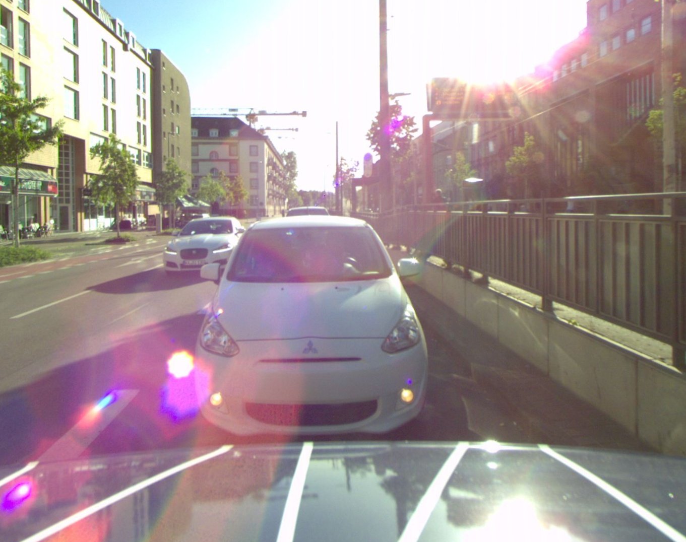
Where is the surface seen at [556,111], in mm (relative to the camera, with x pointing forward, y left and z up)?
(51684, -23722, 18098)

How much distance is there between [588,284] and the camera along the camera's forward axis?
350 centimetres

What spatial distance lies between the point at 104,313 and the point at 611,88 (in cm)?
4934

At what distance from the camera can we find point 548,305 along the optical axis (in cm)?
407

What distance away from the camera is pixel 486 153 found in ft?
234

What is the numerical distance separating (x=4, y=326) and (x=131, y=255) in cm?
1284

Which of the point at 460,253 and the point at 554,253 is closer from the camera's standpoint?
the point at 554,253

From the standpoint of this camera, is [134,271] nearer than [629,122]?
Yes

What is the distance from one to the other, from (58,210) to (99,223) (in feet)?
17.0

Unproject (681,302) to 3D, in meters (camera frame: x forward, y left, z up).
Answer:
(2.66, -1.80, -0.15)

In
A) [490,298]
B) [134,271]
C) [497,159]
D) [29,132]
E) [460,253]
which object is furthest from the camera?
[497,159]

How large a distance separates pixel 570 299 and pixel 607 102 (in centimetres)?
4867

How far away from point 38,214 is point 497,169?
5848cm

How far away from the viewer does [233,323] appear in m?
3.27

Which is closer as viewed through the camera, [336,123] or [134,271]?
[134,271]

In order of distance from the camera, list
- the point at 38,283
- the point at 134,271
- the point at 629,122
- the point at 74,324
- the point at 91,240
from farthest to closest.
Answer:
the point at 629,122 → the point at 91,240 → the point at 134,271 → the point at 38,283 → the point at 74,324

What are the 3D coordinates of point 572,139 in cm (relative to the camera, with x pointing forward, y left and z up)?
(4629, -2258, 1329)

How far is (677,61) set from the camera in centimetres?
408

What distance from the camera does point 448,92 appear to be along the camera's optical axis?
826 cm

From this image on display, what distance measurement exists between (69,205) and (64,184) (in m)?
1.62

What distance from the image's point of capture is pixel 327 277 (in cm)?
471

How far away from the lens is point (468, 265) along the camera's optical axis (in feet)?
19.4

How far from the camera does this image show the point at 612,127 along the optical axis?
43.8 m
